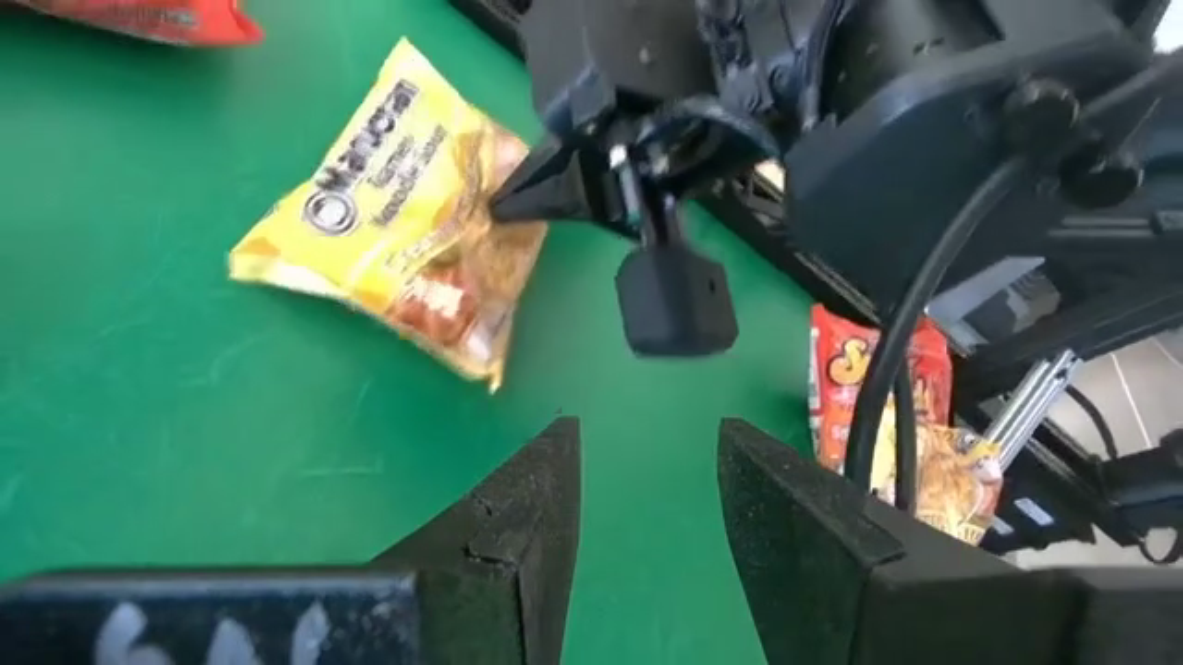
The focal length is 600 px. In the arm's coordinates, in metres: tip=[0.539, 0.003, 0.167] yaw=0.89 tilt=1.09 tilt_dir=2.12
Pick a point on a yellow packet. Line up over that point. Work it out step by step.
Yellow packet: at (379, 239)
Going straight down, the gripper lands at: (386, 610)
Offset right in the image ≈ -0.042 m
Offset up in the image ≈ 0.140 m
Image right, in the arm's axes = (cos(yaw), sin(yaw)) = (cos(0.89), sin(0.89)) = (0.629, 0.777)
Image up, in the arm's axes = (-sin(yaw), cos(yaw)) = (-0.777, 0.629)
Move = offset right · image right + offset up · image up = -0.042 · (0.629, 0.777) + 0.140 · (-0.777, 0.629) = (-0.135, 0.055) m
New position = tip + move = (0.539, 0.003) + (-0.135, 0.055) = (0.404, 0.058) m
Distance to move = √((-0.135)² + 0.055²) = 0.146 m
Lined up before the move (within 0.02 m)? 0.146 ≥ 0.02, so no
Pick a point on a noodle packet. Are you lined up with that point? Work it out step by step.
Noodle packet: at (174, 26)
Going straight down, the gripper lands at: (386, 610)
Offset right in the image ≈ -0.148 m
Offset up in the image ≈ 0.211 m
Image right, in the arm's axes = (cos(yaw), sin(yaw)) = (cos(0.89), sin(0.89)) = (0.629, 0.777)
Image up, in the arm's axes = (-sin(yaw), cos(yaw)) = (-0.777, 0.629)
Move = offset right · image right + offset up · image up = -0.148 · (0.629, 0.777) + 0.211 · (-0.777, 0.629) = (-0.257, 0.018) m
New position = tip + move = (0.539, 0.003) + (-0.257, 0.018) = (0.282, 0.021) m
Distance to move = √((-0.257)² + 0.018²) = 0.258 m
Lined up (within 0.02 m)? 0.258 ≥ 0.02, so no
